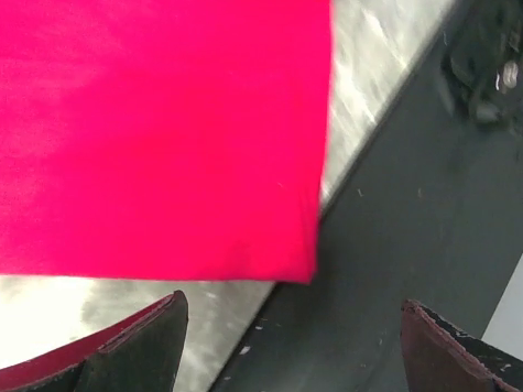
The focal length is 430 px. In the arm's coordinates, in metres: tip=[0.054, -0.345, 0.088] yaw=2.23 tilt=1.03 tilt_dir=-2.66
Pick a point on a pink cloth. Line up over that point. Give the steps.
Pink cloth: pixel (143, 126)
Where the gripper would land: (257, 306)
Offset right in the picture ≈ -0.059 m
Offset up in the picture ≈ 0.085 m
Picture right, in the arm's axes = (cos(yaw), sin(yaw)) = (cos(2.23), sin(2.23)) = (-0.612, 0.790)
Picture up, in the arm's axes = (-sin(yaw), cos(yaw)) = (-0.790, -0.612)
Move = offset right × picture right + offset up × picture up = -0.059 × (-0.612, 0.790) + 0.085 × (-0.790, -0.612) = (-0.031, -0.099) m
Goal = tip + move = (0.054, -0.345) + (-0.031, -0.099) = (0.023, -0.444) m
Length of the move = √((-0.031)² + (-0.099)²) = 0.104 m
Lined up before the move (within 0.02 m)? 0.104 ≥ 0.02, so no
